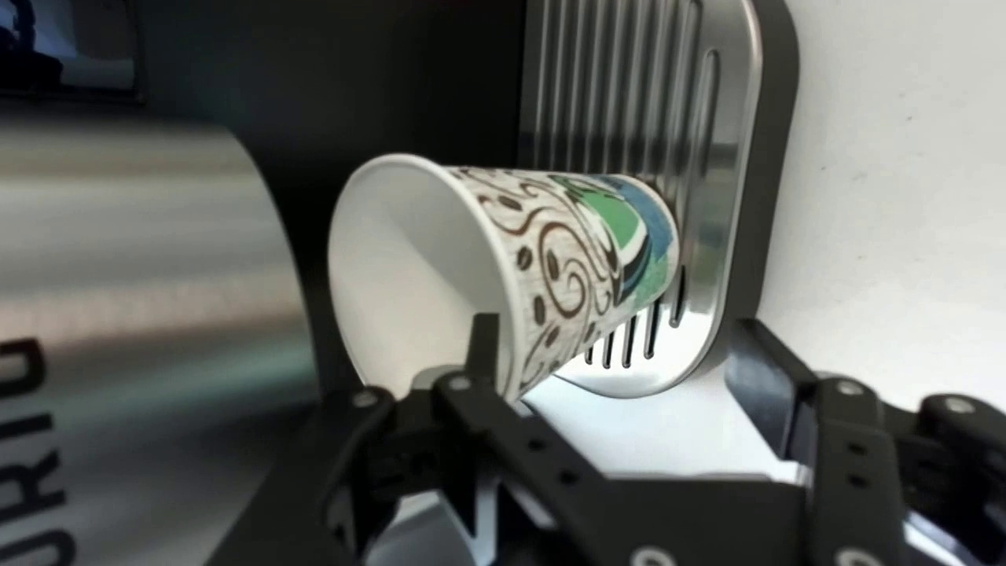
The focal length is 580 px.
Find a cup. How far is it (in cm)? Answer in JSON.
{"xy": [539, 246], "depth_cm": 16.1}
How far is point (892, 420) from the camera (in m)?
0.117
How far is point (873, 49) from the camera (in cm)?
21.0
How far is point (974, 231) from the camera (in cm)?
19.6
